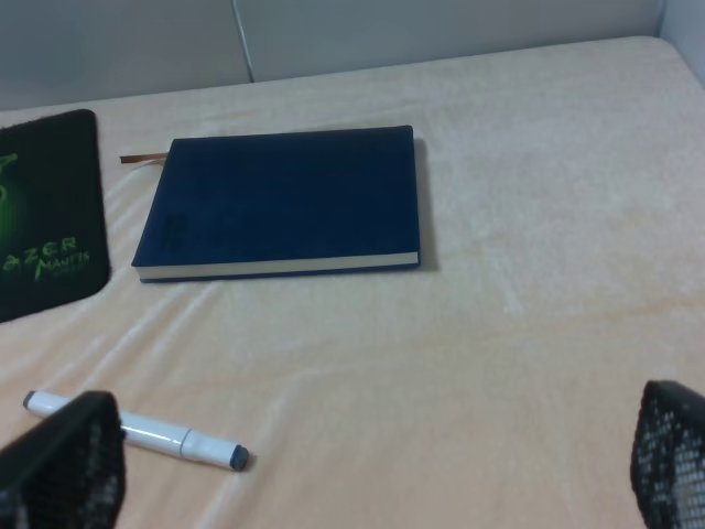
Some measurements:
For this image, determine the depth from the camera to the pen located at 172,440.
Estimated at 392 mm.
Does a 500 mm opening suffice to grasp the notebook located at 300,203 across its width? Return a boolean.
True
